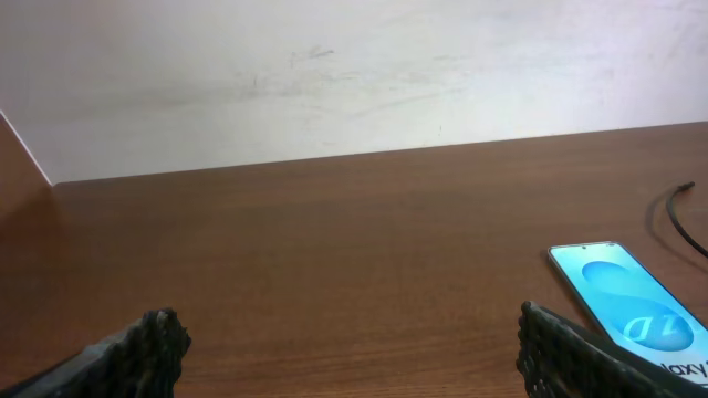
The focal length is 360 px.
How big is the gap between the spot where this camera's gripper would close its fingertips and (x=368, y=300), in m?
0.242

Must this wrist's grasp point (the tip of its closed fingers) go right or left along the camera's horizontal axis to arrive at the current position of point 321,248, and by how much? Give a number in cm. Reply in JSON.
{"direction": "left", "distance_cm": 3.6}

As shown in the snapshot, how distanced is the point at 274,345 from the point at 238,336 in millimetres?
36

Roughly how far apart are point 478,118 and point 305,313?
0.438 m

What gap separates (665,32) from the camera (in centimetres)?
53.0

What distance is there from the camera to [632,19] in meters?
0.521

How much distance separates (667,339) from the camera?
0.259 m

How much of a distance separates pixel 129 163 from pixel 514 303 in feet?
2.097

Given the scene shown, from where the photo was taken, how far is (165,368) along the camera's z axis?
88mm

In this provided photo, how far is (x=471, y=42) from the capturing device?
53.5 cm

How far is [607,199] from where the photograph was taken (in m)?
0.430

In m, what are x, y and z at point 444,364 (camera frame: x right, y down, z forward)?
(0.067, 0.123, 0.266)

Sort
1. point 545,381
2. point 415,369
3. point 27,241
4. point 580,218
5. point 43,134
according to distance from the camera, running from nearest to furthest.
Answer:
point 545,381 < point 415,369 < point 580,218 < point 27,241 < point 43,134

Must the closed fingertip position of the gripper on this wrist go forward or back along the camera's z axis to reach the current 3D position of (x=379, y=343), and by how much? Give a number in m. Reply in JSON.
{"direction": "forward", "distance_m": 0.193}

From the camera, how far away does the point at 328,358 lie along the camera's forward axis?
0.920ft

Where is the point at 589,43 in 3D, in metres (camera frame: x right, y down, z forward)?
(0.354, -0.235, 0.537)

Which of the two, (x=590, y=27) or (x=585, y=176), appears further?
(x=590, y=27)

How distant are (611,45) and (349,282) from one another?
538mm

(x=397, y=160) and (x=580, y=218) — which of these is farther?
(x=397, y=160)

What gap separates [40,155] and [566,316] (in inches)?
31.86

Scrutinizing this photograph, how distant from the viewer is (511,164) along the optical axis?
0.533 meters

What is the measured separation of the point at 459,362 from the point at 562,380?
20.4 cm

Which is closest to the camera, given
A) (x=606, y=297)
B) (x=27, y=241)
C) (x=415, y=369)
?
(x=415, y=369)

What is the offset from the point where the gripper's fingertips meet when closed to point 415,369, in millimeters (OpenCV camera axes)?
(46, 93, 170)

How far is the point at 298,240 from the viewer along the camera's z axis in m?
0.419

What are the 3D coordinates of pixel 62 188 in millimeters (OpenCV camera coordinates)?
(-506, -19, 616)

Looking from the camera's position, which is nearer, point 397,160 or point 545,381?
point 545,381
